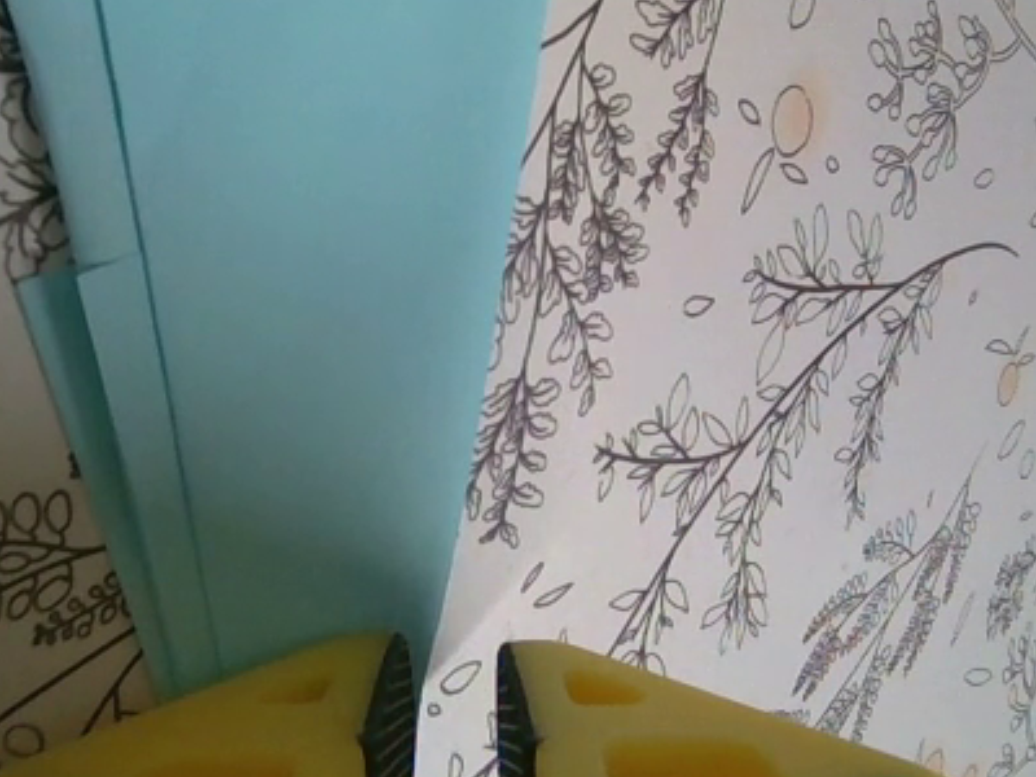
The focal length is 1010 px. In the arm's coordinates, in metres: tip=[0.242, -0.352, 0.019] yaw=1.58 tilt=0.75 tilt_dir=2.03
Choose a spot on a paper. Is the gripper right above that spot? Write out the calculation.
Paper: at (296, 159)
Spot straight below the gripper: (421, 667)
Offset right in the image ≈ -0.014 m
Offset up in the image ≈ 0.048 m
Image right, in the arm's axes = (cos(yaw), sin(yaw)) = (cos(1.58), sin(1.58)) = (-0.009, 1.000)
Image up, in the arm's axes = (-sin(yaw), cos(yaw)) = (-1.000, -0.009)
Move = offset right × image right + offset up × image up = -0.014 × (-0.009, 1.000) + 0.048 × (-1.000, -0.009) = (-0.048, -0.014) m
Goal = tip + move = (0.242, -0.352) + (-0.048, -0.014) = (0.194, -0.366) m
Distance to move = √((-0.048)² + (-0.014)²) = 0.050 m
Lined up (within 0.02 m)? 0.050 ≥ 0.02, so no
